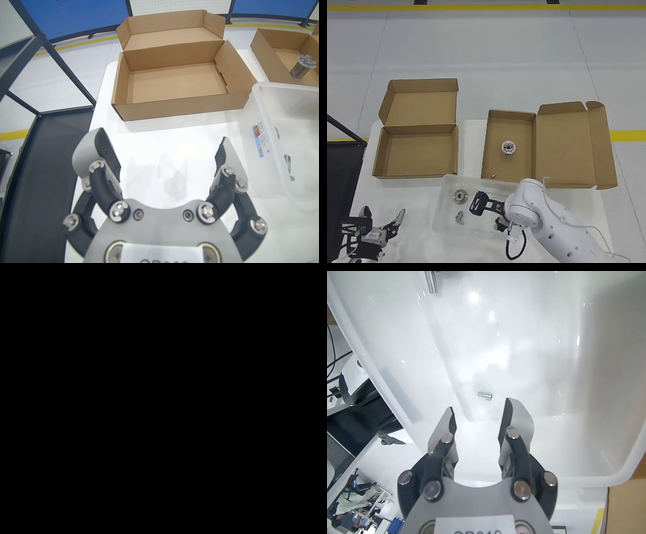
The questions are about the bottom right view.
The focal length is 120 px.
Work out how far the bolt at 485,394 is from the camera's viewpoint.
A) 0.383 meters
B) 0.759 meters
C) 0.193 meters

C

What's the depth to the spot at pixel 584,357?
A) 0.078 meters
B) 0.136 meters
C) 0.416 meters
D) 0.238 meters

B

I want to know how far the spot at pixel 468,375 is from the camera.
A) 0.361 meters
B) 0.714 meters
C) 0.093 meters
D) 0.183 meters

D

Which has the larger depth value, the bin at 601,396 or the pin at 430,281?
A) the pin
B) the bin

B

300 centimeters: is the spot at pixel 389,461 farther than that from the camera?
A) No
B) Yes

A

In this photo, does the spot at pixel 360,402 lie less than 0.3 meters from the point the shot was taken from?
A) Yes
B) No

B

